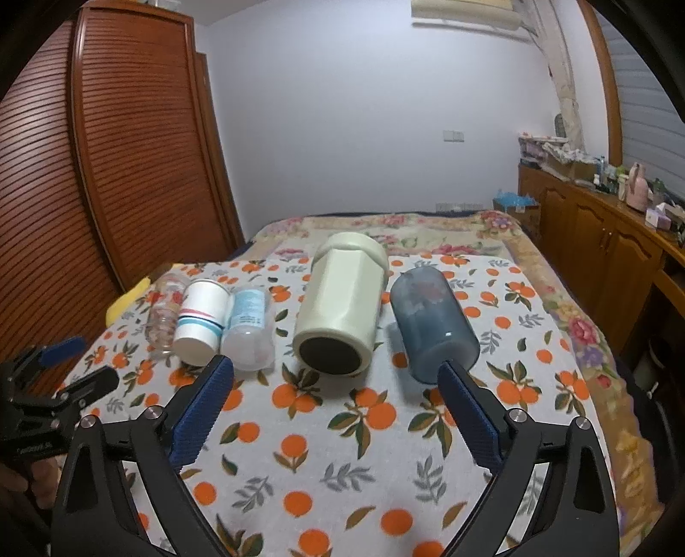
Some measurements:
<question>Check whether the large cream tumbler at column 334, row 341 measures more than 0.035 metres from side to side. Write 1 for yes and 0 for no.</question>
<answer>1</answer>
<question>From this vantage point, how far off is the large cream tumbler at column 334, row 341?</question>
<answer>I'd say 20.3 centimetres.</answer>
